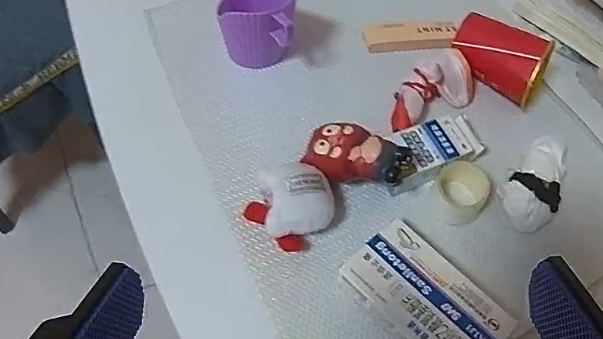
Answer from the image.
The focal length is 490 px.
Would a block dropped immediately to the image-left of the red-and-white wrapper crowd the space between the red-and-white wrapper and the white-and-red plush toy located at (298, 202)?
yes
If I poke the left side of the tape roll, as seen in the image, does it move closer to the red round toy located at (345, 151)?
no
A horizontal scan of the image sees the red-and-white wrapper before the crumpled tissue. At which edge, left or right, does the scan finish?
right
